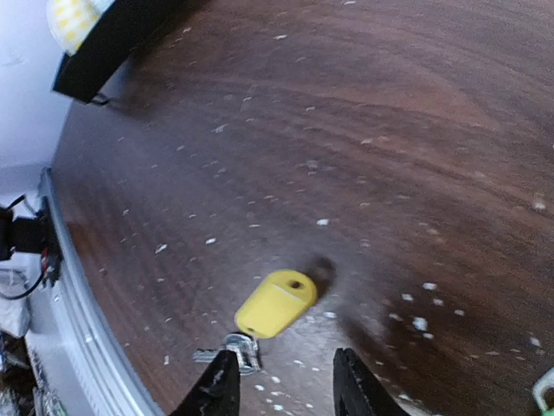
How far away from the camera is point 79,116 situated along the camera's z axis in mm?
385

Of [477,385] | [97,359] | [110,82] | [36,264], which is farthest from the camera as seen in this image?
[36,264]

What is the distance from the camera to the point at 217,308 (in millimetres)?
160

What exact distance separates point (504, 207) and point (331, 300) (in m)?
0.082

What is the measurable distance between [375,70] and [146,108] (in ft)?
0.673

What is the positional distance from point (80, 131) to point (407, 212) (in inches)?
17.54

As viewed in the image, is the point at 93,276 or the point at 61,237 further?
the point at 61,237

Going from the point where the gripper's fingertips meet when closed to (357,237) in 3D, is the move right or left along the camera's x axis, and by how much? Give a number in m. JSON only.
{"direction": "right", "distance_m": 0.031}

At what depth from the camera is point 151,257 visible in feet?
0.666

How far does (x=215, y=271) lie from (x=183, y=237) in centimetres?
3.7

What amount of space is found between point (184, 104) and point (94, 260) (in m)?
0.196

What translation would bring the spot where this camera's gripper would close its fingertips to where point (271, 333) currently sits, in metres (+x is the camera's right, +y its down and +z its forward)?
(-0.006, 0.001, 0.028)

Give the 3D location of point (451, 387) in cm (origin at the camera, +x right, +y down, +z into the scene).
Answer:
(6.8, 7.3, 8.8)

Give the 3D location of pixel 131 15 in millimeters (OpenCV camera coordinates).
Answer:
(-129, -164, 194)

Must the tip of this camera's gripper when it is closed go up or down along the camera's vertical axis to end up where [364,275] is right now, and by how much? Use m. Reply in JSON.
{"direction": "up", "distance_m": 0.026}

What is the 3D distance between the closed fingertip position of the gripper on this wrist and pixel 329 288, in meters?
0.043

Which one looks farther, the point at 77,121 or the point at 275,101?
the point at 77,121

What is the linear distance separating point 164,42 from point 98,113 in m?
0.152

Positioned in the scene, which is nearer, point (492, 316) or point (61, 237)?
point (492, 316)

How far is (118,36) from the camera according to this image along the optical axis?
8.37 inches

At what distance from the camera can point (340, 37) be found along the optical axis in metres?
0.137

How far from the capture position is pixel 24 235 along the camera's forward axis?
1.131 feet

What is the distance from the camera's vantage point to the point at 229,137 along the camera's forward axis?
17.1cm

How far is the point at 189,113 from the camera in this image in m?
0.199

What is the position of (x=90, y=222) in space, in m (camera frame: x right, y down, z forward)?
(-0.216, 0.019, 0.286)

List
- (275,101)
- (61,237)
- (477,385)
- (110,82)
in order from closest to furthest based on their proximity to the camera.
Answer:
1. (477,385)
2. (275,101)
3. (110,82)
4. (61,237)

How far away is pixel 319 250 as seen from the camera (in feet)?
0.427
